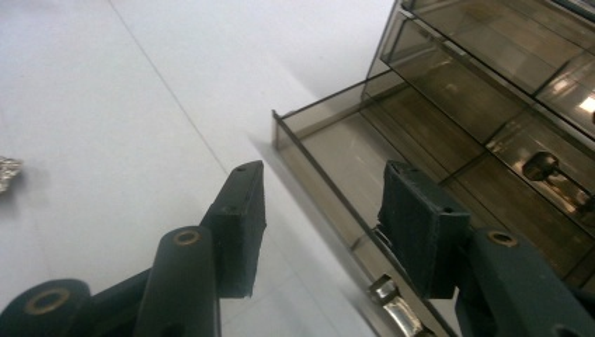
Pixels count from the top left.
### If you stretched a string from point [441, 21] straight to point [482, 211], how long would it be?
10.3 cm

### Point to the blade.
I don't see the blade anywhere in the frame.

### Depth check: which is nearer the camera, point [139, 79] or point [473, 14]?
Point [473, 14]

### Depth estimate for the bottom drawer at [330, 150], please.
19.1 cm

